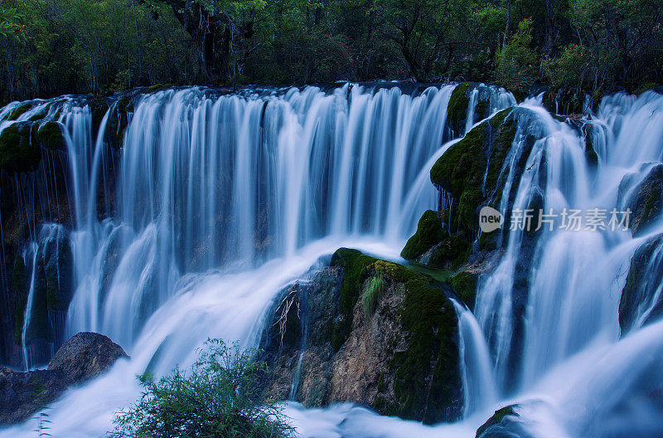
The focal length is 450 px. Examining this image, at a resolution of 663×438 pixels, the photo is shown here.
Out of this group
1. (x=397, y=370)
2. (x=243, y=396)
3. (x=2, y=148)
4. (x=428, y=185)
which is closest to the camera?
(x=243, y=396)

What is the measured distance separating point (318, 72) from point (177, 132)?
6561 mm

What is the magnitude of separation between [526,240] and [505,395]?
2162 millimetres

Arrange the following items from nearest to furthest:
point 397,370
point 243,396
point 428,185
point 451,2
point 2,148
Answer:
1. point 243,396
2. point 397,370
3. point 428,185
4. point 2,148
5. point 451,2

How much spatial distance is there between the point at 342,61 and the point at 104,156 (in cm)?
843

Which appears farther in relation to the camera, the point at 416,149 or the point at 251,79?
the point at 251,79

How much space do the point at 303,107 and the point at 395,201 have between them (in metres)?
3.38

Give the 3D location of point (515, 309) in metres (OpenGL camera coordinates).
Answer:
(2.46, -1.21, -6.00)

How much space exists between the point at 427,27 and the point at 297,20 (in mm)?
4745

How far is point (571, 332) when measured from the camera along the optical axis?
581 centimetres

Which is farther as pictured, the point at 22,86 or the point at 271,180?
the point at 22,86

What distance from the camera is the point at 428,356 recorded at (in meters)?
5.54

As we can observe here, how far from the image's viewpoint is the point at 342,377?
247 inches

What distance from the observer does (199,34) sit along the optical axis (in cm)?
1402

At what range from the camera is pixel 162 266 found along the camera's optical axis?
417 inches

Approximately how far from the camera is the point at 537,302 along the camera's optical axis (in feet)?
19.8

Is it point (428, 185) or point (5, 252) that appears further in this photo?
point (5, 252)

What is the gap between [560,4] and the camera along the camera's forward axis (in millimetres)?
15008

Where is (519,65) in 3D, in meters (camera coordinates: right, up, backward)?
(5.30, 4.32, -12.69)

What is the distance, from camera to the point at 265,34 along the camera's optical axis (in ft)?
47.4

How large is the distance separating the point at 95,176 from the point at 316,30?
29.9ft

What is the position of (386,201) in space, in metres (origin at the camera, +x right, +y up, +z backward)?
(1.19, 0.37, -9.73)

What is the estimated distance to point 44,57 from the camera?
54.2ft
